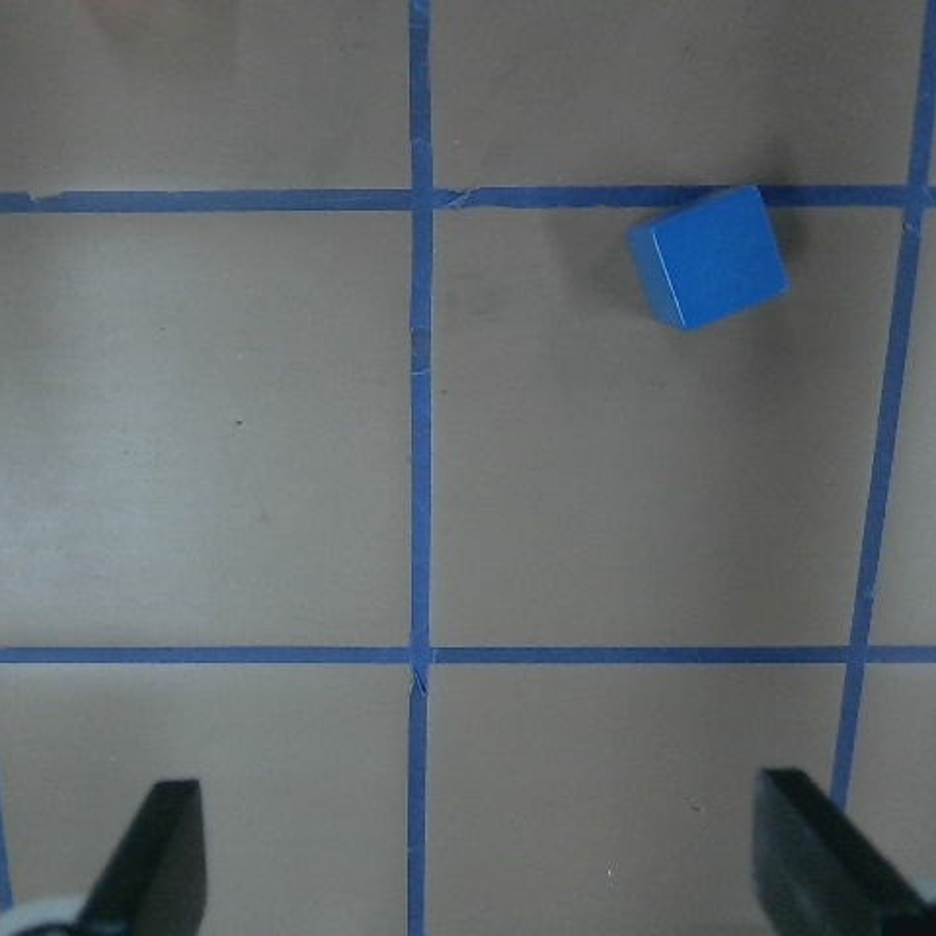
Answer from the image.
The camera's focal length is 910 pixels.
the blue block at column 706, row 258 width (millimetres) ... 59
